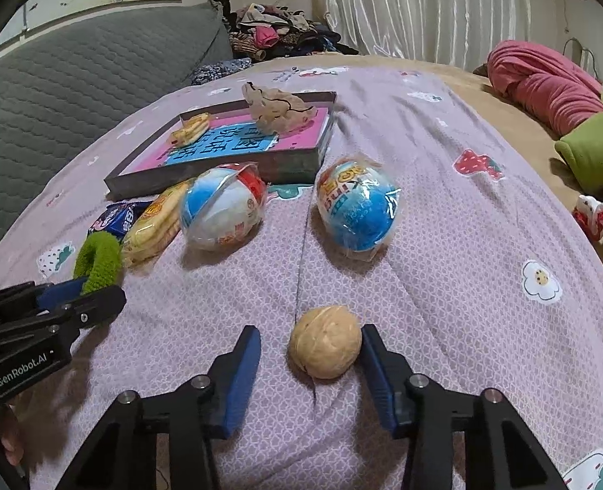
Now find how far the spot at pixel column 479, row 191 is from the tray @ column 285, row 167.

7.0 in

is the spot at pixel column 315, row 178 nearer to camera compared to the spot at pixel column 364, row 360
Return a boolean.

false

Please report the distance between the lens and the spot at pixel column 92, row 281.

5.1 in

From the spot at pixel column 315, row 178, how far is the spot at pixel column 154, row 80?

43.7 in

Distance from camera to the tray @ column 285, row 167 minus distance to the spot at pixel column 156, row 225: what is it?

2.3 in

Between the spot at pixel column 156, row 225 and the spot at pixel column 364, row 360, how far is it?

6.7 in

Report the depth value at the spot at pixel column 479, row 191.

7.4 in

